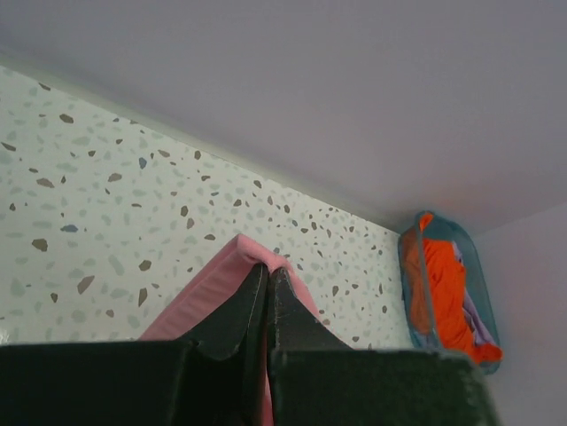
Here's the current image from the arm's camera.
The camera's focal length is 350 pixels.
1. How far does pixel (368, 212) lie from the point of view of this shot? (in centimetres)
About 84.7 cm from the camera.
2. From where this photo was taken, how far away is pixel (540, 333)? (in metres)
About 0.755 m from the camera.
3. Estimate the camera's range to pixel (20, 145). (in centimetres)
46.9 cm or so.
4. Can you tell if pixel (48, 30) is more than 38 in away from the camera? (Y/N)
N
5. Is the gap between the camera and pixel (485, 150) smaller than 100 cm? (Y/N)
Y
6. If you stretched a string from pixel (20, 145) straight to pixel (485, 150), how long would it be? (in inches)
Around 30.2 in.
